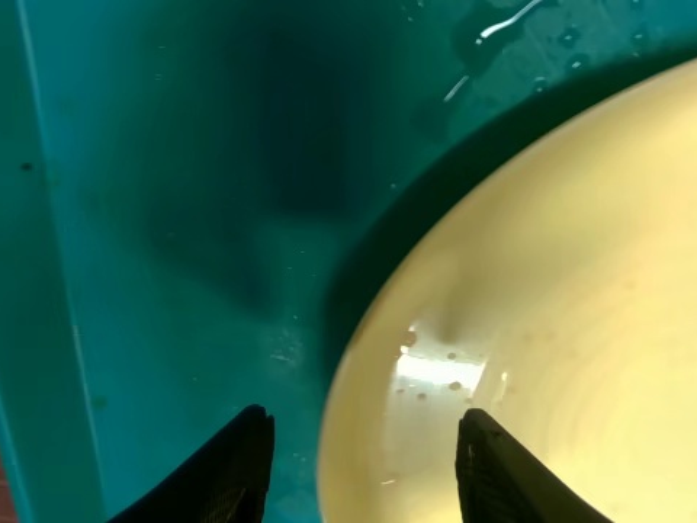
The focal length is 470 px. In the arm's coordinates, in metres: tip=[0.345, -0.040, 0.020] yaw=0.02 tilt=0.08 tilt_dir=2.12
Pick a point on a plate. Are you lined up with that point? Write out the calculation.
Plate: at (596, 291)
Going straight down, the gripper lands at: (365, 370)
Error right in the image ≈ 0.052 m
Error up in the image ≈ 0.021 m
Image right, in the arm's axes = (cos(yaw), sin(yaw)) = (cos(0.02), sin(0.02)) = (1.000, 0.020)
Image up, in the arm's axes = (-sin(yaw), cos(yaw)) = (-0.020, 1.000)
Move = error right × image right + error up × image up = 0.052 × (1.000, 0.020) + 0.021 × (-0.020, 1.000) = (0.052, 0.022) m
New position = tip + move = (0.345, -0.040) + (0.052, 0.022) = (0.397, -0.018) m
Length of the move = √(0.052² + 0.022²) = 0.056 m
Lined up (within 0.02 m)? 0.056 ≥ 0.02, so no
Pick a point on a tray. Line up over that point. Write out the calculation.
Tray: at (160, 218)
Going straight down, the gripper lands at: (365, 370)
Error right in the image ≈ -0.047 m
Error up in the image ≈ 0.036 m
Image right, in the arm's axes = (cos(yaw), sin(yaw)) = (cos(0.02), sin(0.02)) = (1.000, 0.020)
Image up, in the arm's axes = (-sin(yaw), cos(yaw)) = (-0.020, 1.000)
Move = error right × image right + error up × image up = -0.047 × (1.000, 0.020) + 0.036 × (-0.020, 1.000) = (-0.048, 0.035) m
New position = tip + move = (0.345, -0.040) + (-0.048, 0.035) = (0.297, -0.005) m
Length of the move = √((-0.048)² + 0.035²) = 0.059 m
Lined up before the move (within 0.02 m)? 0.059 ≥ 0.02, so no
